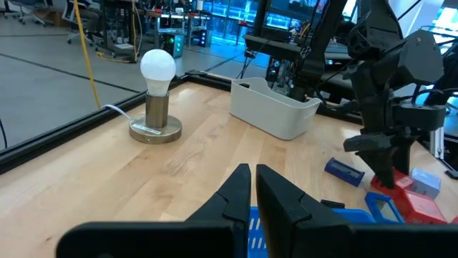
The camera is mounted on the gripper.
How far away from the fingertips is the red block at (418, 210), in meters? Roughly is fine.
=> About 0.35 meters.
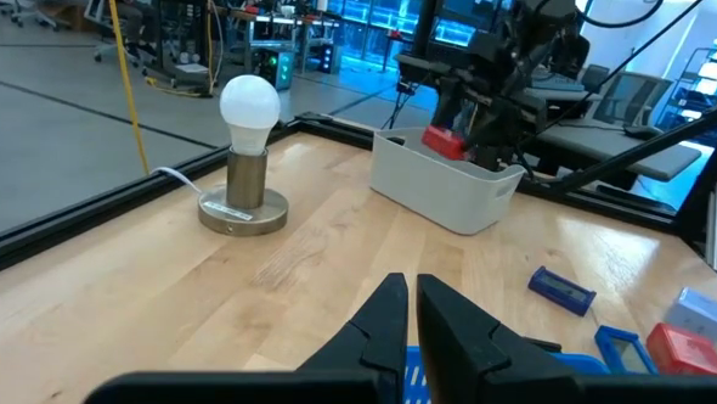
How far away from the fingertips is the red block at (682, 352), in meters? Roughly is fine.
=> About 0.36 meters.
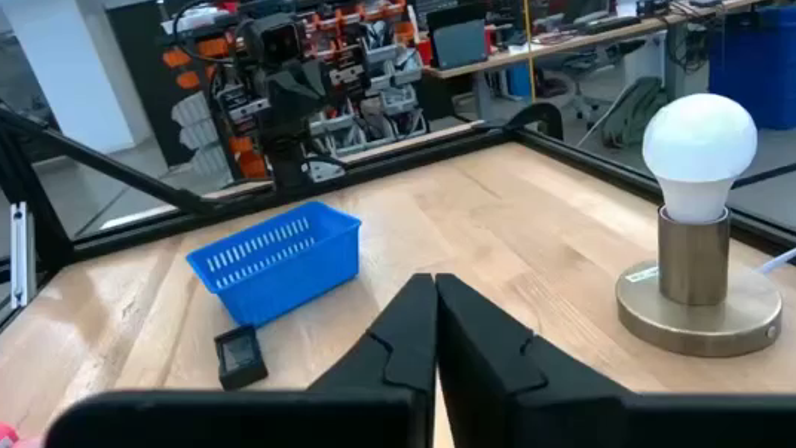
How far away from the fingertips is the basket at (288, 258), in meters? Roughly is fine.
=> About 0.33 meters.
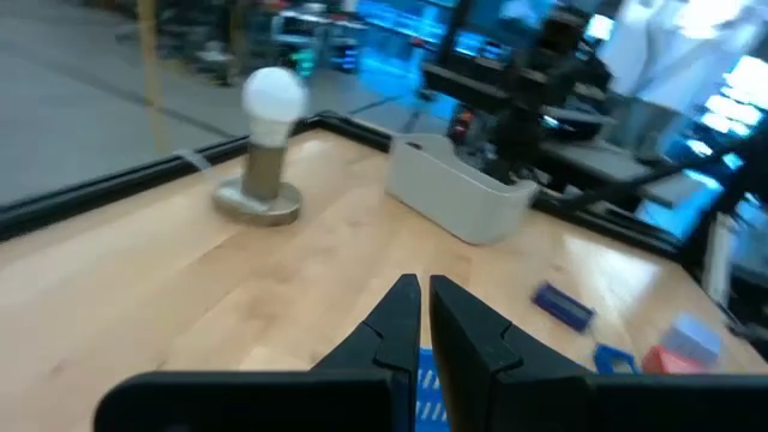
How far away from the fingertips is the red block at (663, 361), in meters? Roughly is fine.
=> About 0.36 meters.
